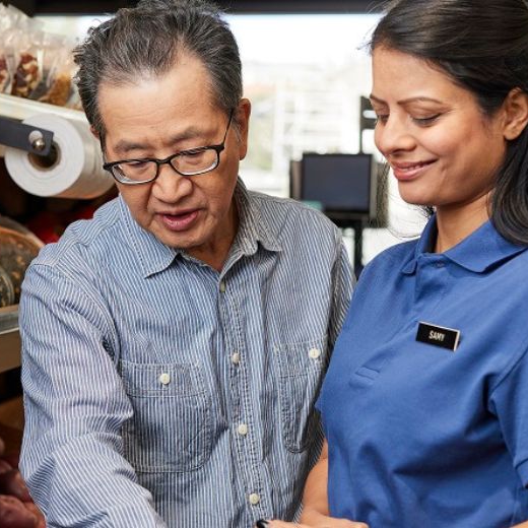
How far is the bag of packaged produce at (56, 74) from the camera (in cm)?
305.9
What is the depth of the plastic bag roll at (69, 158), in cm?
240.6
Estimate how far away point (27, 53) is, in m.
2.92
